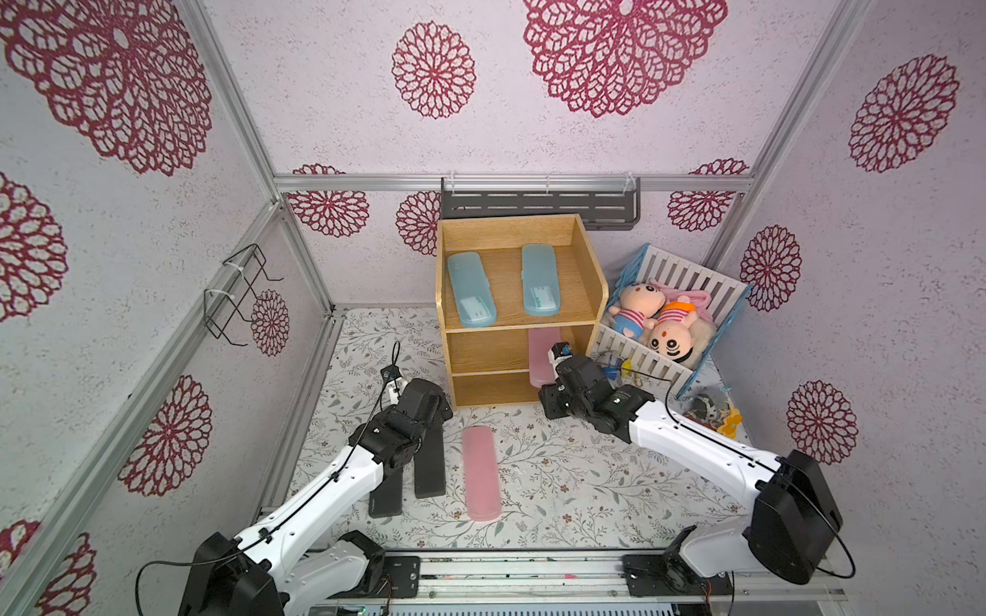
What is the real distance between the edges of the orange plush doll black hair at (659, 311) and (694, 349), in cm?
14.1
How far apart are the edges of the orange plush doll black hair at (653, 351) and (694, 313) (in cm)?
14.4
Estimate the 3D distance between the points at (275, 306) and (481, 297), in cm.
59.1
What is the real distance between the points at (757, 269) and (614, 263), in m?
0.365
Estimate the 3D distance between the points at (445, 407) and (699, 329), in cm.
72.6
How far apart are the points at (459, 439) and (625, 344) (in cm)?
50.7
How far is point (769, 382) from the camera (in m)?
0.938
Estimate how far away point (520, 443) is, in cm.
94.1
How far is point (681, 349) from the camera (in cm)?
96.5
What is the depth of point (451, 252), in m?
0.885
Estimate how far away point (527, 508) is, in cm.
84.4
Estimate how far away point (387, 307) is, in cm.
124.0
